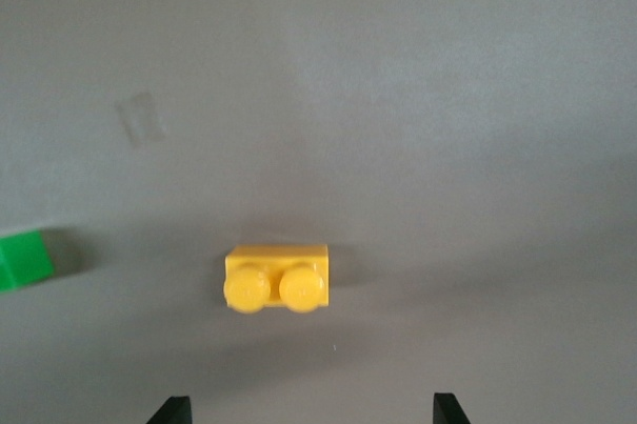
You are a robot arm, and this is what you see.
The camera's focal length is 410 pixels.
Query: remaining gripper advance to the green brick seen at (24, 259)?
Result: approx. 8.8 cm
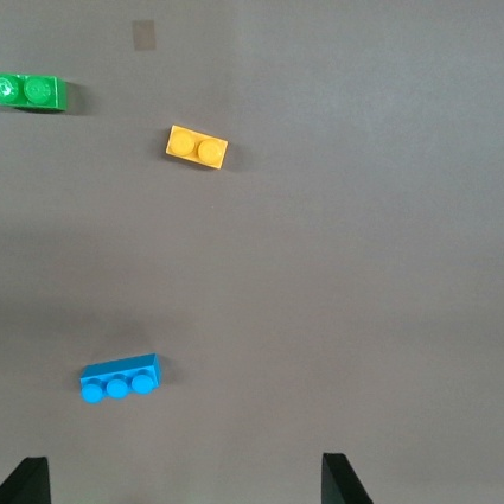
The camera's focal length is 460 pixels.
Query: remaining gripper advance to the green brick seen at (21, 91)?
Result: approx. 32.3 cm
